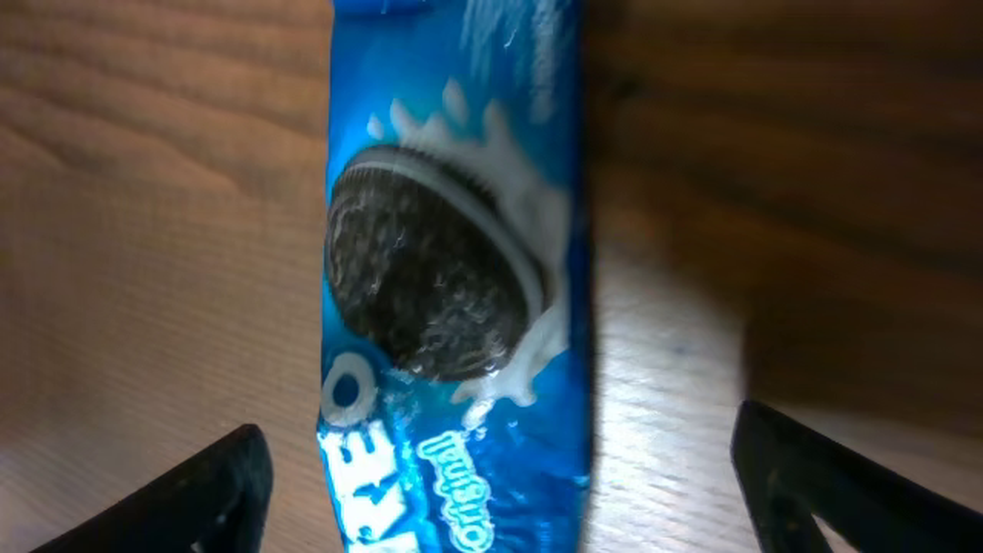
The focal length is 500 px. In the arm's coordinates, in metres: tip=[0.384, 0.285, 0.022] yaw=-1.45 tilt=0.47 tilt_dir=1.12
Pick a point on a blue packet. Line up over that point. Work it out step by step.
Blue packet: at (455, 417)
Going straight down, the gripper lands at: (495, 446)
Gap right in the image ~ -0.007 m
Gap up in the image ~ 0.006 m
Image right, in the arm's axes = (cos(yaw), sin(yaw)) = (cos(-1.45), sin(-1.45)) = (0.121, -0.993)
Image up, in the arm's axes = (-sin(yaw), cos(yaw)) = (0.993, 0.121)
Move = gap right * image right + gap up * image up = -0.007 * (0.121, -0.993) + 0.006 * (0.993, 0.121) = (0.005, 0.008) m
Goal = tip + move = (0.384, 0.285) + (0.005, 0.008) = (0.389, 0.293) m
Distance to move = sqrt(0.005**2 + 0.008**2) = 0.009 m
Lined up already (within 0.02 m)? 0.009 < 0.02, so yes
